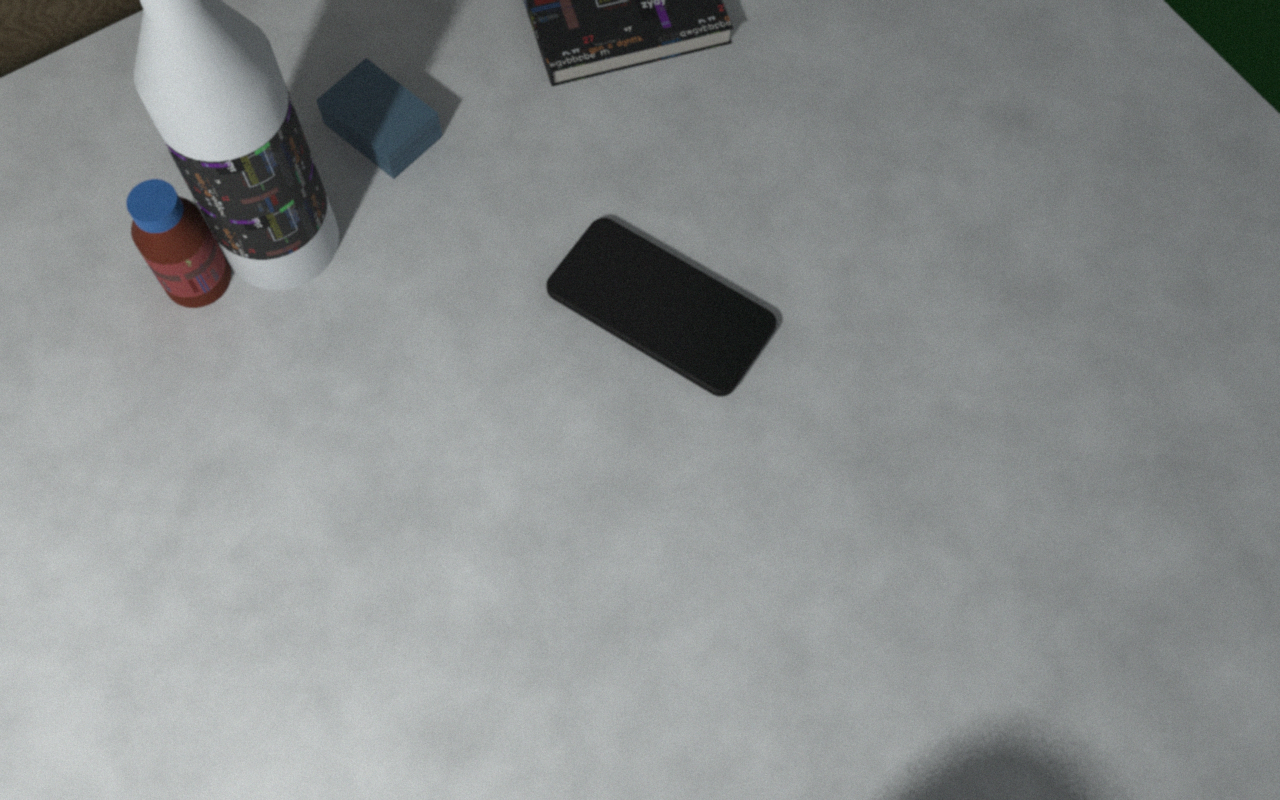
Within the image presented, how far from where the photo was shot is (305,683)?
2.636 feet

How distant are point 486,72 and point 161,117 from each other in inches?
11.52

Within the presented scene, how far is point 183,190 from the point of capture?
3.085ft

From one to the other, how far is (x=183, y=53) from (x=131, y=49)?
0.314m

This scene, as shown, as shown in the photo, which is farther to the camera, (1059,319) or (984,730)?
(1059,319)

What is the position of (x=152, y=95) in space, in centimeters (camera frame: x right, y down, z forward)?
(-26.0, -16.2, 73.6)

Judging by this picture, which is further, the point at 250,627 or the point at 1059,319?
the point at 1059,319

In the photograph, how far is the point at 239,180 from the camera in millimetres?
792

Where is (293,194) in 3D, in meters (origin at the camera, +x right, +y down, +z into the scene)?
(-0.209, -0.124, 0.831)

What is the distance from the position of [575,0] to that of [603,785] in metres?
0.545

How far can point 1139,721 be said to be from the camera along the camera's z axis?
0.797 m

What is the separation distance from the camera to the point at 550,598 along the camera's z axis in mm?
825

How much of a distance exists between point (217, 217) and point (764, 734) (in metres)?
0.447

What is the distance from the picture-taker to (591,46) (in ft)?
3.185

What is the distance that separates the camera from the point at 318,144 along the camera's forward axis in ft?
3.137

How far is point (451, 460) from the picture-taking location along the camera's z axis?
0.861 m

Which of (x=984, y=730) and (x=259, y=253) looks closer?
(x=984, y=730)
